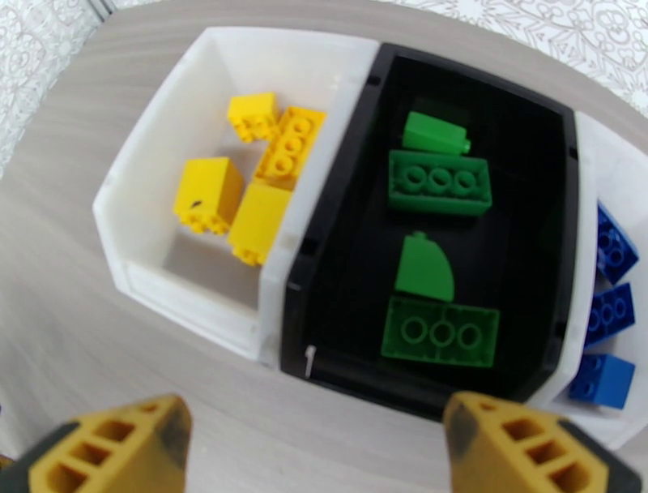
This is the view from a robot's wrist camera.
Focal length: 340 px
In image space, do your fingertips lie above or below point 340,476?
Above.
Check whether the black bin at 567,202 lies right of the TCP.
Yes.
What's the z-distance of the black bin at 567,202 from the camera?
4.9 in.
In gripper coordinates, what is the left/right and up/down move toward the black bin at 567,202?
Right by 4.4 in; up by 1.8 in.
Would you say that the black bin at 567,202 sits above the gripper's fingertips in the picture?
Yes.
